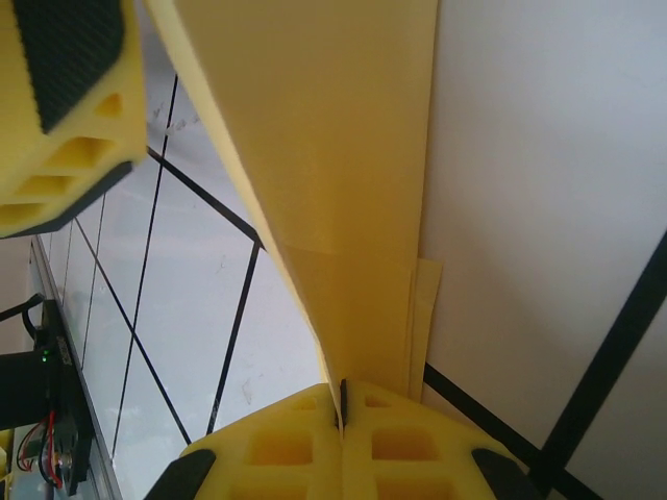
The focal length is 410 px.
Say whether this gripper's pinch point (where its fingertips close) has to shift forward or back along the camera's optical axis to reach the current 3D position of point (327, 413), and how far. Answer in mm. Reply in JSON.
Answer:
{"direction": "back", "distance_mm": 18}

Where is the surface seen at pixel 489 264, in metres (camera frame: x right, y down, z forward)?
(0.029, 0.002, 0.077)

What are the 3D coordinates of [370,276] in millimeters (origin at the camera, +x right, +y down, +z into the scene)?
(8, 5, 86)

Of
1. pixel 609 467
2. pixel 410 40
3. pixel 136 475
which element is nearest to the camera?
pixel 609 467

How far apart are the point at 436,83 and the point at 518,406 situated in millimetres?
65

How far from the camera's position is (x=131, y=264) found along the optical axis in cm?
23.7

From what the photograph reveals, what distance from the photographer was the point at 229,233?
0.494 ft

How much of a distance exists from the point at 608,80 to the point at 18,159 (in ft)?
0.31

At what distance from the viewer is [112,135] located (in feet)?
0.23

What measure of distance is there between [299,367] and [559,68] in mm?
94

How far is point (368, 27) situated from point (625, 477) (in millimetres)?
88

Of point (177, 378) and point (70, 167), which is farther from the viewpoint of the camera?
point (177, 378)

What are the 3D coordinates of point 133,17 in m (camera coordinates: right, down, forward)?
(-0.027, -0.032, 0.056)

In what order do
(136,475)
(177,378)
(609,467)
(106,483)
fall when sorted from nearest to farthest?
(609,467) < (177,378) < (136,475) < (106,483)

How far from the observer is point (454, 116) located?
83 mm

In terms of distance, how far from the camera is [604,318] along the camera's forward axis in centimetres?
6.3

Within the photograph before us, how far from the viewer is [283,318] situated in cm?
12.5

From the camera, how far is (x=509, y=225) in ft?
0.24

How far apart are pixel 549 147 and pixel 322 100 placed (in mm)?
42

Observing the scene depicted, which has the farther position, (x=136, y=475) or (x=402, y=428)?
(x=136, y=475)

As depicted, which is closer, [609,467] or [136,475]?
[609,467]

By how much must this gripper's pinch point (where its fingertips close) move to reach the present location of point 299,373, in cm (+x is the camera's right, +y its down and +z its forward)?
(-1.2, 0.0, 2.6)

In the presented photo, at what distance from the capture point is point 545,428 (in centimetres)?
6.9

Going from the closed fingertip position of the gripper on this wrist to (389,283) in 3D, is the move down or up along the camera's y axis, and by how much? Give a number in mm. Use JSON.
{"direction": "up", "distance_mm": 28}

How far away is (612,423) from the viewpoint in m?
0.06

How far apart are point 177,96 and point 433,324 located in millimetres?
166

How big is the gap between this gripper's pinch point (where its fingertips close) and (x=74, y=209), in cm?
7.7
